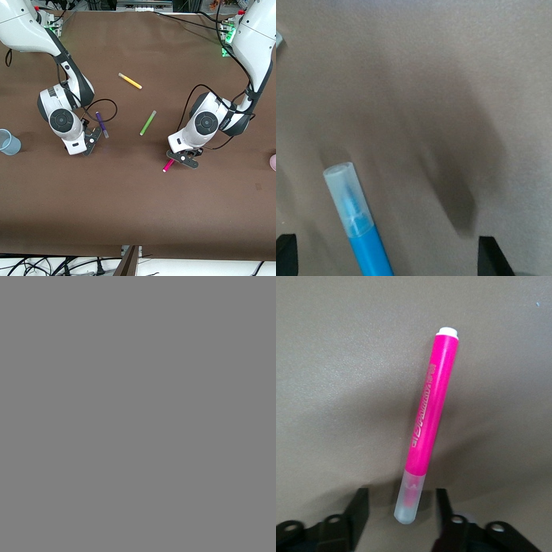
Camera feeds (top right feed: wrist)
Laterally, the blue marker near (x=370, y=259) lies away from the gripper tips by 1.1 centimeters left.
